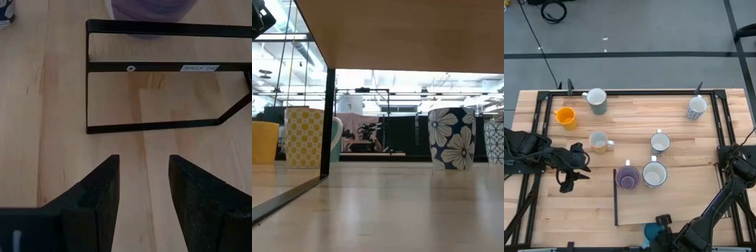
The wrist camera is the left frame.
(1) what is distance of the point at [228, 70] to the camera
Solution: It's about 20.6 centimeters away.
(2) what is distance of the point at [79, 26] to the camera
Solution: It's about 37.6 centimeters away.
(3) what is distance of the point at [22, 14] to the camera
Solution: It's about 36.5 centimeters away.
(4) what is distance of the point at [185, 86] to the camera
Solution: It's about 36.8 centimeters away.
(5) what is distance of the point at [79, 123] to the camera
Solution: It's about 31.3 centimeters away.
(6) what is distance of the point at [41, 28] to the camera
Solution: It's about 36.1 centimeters away.
